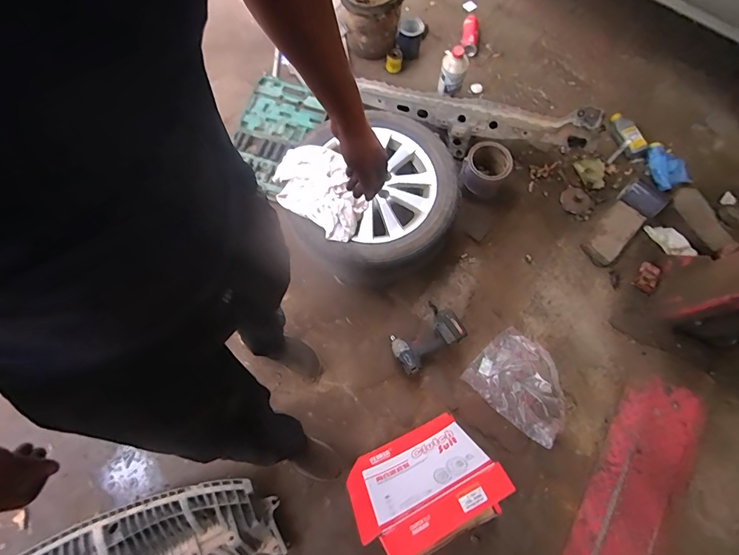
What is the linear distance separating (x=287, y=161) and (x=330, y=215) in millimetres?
283

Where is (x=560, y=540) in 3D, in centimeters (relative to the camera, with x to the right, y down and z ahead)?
(53.6, 73.5, 110.3)

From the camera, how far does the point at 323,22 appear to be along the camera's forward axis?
19.55 inches

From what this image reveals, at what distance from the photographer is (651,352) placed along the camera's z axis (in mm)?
1265

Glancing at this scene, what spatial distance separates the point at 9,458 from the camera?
0.452 meters

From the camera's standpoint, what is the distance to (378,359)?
51.93 inches

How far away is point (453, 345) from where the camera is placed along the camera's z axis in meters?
1.353

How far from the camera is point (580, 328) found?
1.326 metres

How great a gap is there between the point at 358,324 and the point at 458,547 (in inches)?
28.13

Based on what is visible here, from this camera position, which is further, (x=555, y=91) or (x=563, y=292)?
(x=555, y=91)

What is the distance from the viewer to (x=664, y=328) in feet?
4.205

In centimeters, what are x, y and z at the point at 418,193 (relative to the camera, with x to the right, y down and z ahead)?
(16.8, -29.1, 136.2)

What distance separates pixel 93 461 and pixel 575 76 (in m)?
2.359

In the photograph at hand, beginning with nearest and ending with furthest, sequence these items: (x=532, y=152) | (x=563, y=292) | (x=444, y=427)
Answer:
(x=444, y=427) < (x=563, y=292) < (x=532, y=152)

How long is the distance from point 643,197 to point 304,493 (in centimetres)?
153.4

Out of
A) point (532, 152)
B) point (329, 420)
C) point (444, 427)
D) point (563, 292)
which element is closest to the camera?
point (444, 427)

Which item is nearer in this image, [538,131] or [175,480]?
[175,480]

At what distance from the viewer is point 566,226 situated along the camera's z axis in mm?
1508

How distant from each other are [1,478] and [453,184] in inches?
50.41

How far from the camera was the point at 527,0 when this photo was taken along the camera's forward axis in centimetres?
208.2

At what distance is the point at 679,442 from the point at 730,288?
46.6 centimetres

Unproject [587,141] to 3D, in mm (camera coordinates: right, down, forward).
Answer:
(771, -483, 1396)

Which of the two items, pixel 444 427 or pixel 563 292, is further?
pixel 563 292
